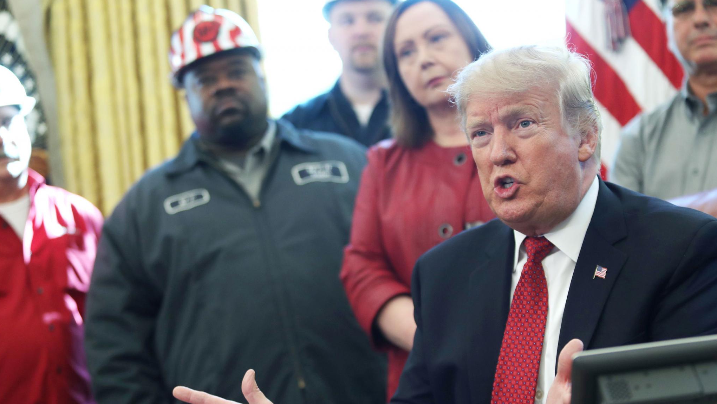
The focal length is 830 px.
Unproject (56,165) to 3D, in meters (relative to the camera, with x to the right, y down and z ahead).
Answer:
(-1.48, -0.18, 4.11)

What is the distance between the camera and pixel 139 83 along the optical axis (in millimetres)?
4101

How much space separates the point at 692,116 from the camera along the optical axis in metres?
2.73

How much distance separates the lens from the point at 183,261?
2.80 meters

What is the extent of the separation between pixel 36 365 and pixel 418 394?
1.54 metres

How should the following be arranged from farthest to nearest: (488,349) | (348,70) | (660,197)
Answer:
(348,70), (660,197), (488,349)

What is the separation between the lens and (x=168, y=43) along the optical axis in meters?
4.08

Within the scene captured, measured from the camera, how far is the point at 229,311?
9.00 ft

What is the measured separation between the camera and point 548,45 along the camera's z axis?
174cm

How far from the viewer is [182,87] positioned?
10.2 feet

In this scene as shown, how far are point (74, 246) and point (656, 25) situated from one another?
2698 mm

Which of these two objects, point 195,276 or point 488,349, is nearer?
point 488,349

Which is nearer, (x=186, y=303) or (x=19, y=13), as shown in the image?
(x=186, y=303)

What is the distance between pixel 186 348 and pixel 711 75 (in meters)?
1.93

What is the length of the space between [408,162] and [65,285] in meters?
1.30

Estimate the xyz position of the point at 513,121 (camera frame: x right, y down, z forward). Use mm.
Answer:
(311, -161, 1675)

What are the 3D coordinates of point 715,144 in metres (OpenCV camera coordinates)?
(1.12, -0.18, 2.61)

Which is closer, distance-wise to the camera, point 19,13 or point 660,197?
point 660,197

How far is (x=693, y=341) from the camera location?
1.08 metres

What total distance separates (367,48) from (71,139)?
156 centimetres

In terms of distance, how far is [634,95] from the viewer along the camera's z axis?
386 cm

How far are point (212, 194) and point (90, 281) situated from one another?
0.51 m

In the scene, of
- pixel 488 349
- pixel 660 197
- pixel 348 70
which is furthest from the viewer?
pixel 348 70
